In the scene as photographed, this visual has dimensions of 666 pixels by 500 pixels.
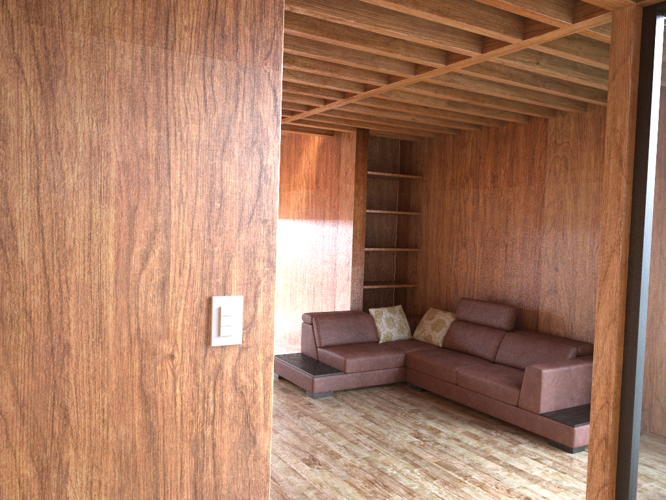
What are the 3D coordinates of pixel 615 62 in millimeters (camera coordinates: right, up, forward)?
(1135, 791, 2397)

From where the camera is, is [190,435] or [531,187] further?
[531,187]

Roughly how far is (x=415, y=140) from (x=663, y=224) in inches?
154

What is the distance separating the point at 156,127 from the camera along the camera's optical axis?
135 centimetres

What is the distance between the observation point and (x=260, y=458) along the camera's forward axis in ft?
5.05

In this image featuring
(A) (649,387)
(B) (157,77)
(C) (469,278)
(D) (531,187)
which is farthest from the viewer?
(C) (469,278)

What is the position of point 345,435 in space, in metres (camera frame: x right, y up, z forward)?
(0.02, -1.19, 3.76)

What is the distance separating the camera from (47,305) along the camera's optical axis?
1.25 meters

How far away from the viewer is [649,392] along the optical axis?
2351 mm

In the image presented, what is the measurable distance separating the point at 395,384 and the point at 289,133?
3.32 m

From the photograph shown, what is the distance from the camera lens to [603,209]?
2441mm

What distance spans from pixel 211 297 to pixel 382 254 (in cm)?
497

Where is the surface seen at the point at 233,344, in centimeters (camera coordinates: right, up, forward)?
(-28, -23, 147)

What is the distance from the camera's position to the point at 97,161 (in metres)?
1.29

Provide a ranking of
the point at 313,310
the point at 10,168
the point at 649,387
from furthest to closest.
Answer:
the point at 313,310, the point at 649,387, the point at 10,168

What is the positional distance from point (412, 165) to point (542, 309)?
221 centimetres

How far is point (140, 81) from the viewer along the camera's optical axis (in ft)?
4.35

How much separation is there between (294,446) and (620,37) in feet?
9.15

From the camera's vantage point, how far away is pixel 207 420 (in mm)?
1455

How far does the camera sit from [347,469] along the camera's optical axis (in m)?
3.24

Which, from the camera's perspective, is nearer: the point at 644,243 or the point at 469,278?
the point at 644,243

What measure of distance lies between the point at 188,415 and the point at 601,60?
2866 millimetres

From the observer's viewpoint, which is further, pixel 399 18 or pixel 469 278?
pixel 469 278
